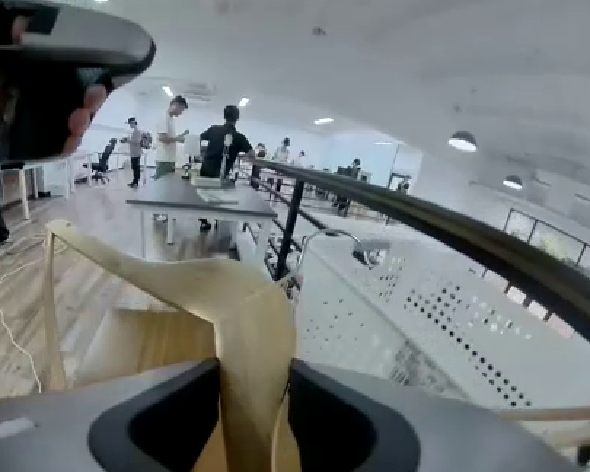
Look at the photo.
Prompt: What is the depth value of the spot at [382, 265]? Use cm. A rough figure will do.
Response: 35 centimeters

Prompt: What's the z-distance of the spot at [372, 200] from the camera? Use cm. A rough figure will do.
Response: 71 centimeters

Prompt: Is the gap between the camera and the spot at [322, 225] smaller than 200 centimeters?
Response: yep

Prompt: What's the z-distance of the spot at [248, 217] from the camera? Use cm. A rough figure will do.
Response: 116 centimeters

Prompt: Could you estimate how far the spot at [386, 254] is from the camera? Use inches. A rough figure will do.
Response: 14 inches

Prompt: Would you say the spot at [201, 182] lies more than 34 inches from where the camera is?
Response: yep

